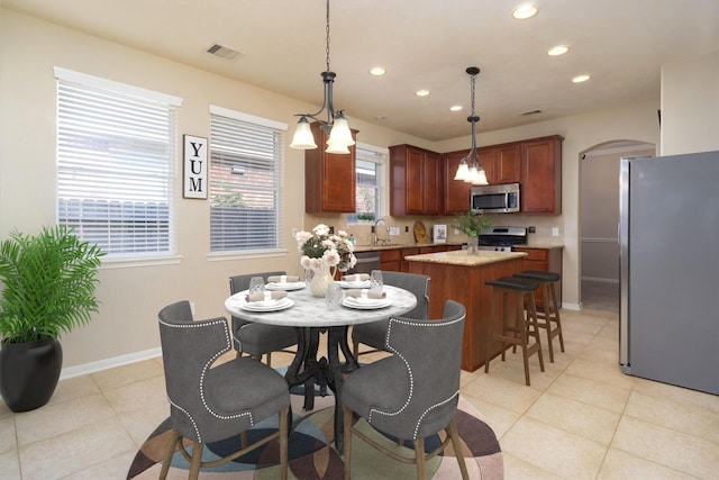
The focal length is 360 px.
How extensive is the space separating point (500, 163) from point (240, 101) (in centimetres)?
386

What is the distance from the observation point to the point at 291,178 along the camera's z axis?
444cm

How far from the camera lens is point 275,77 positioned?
3797 mm

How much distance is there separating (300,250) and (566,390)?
2293 millimetres

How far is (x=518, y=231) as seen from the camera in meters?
5.67

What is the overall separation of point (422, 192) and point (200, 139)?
357cm

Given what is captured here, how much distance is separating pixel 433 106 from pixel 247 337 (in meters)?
3.78

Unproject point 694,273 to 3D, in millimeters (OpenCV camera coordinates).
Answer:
(2543, 256, 2742)

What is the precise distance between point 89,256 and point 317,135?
108 inches

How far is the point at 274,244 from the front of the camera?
4.36m

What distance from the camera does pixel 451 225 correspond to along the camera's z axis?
6.65 metres

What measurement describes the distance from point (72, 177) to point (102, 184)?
8.3 inches

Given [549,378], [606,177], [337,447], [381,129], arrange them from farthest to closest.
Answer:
[606,177]
[381,129]
[549,378]
[337,447]

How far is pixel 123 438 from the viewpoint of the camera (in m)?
2.14

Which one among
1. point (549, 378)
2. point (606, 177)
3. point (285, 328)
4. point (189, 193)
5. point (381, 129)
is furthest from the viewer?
point (606, 177)

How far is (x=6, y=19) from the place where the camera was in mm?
2645

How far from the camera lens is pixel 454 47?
316 cm

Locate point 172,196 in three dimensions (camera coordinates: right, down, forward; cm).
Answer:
(-182, -43, 351)

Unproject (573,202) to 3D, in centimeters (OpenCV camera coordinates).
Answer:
(310, -54, 523)

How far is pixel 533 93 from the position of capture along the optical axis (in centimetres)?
428

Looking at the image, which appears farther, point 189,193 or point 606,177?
point 606,177

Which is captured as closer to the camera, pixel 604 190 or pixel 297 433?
pixel 297 433

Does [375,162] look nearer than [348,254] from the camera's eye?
No
